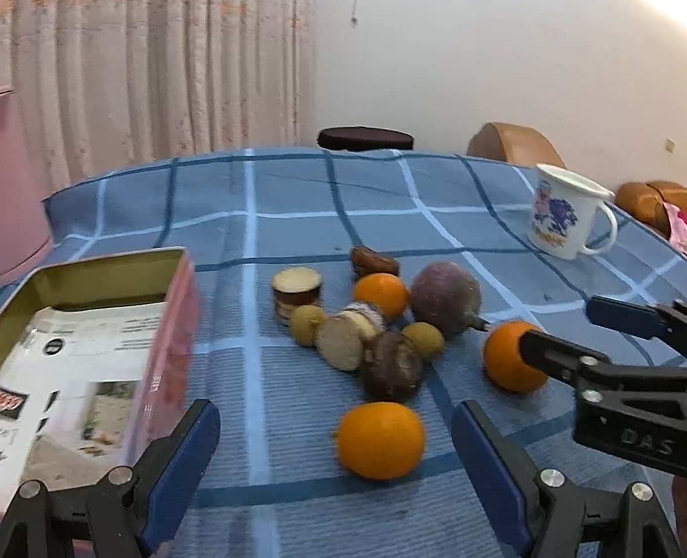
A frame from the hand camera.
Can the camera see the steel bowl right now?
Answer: no
Where along the depth axis is the pink tin box, counting from the camera, in centimeters? Leave out the unit.
Answer: 17.3
Where in the image do you see a dark passion fruit, and how far from the camera (in centimeters)?
Answer: <392, 368>, 17.3 centimeters
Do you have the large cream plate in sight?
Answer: no
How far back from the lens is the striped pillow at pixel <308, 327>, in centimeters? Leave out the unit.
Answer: striped pillow not visible
Give the pixel coordinates of a big purple round fruit.
Answer: <446, 289>
From where the camera stands, is the spot at pixel <356, 468> or the spot at pixel <160, 206> closer?
Answer: spot at pixel <356, 468>
